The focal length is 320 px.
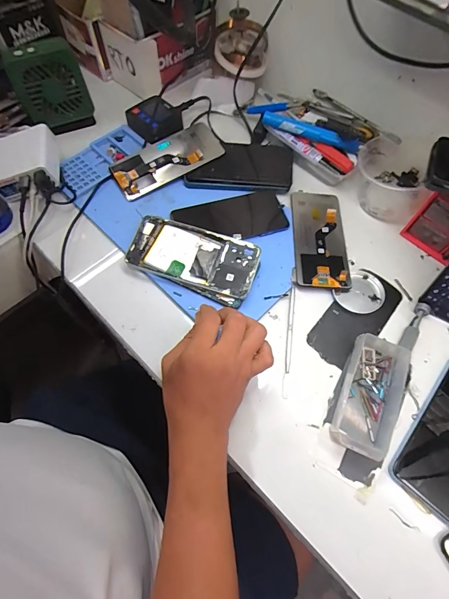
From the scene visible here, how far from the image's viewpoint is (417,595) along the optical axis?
295mm

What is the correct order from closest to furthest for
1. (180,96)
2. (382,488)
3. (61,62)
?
(382,488) < (61,62) < (180,96)

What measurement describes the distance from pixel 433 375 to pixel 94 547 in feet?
1.31

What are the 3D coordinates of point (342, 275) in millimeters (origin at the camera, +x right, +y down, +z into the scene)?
(154, -31, 417)

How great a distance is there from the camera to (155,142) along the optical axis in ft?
1.59

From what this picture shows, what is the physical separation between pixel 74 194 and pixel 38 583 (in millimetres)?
431

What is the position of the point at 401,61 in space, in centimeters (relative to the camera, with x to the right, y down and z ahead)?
(22.8, -30.6, 41.4)

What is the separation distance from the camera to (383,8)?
36.6 centimetres

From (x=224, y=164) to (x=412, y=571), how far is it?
519 millimetres

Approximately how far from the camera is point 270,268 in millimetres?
424

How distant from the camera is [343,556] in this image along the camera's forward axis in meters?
0.30

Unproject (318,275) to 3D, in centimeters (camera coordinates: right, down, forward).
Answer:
(12.2, -3.1, 41.8)

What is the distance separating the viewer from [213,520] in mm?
281

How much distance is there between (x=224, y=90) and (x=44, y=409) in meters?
0.59

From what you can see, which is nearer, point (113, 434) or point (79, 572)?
point (79, 572)

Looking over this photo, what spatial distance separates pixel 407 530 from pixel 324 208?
1.312 feet

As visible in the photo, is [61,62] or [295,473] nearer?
[295,473]

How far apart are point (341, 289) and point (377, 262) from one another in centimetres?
7.5

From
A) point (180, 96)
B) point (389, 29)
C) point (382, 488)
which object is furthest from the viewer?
point (180, 96)

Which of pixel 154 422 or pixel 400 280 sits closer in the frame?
pixel 400 280

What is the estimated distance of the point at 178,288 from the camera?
40.3 cm

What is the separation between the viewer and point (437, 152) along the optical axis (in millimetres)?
366

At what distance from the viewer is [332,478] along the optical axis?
0.33m
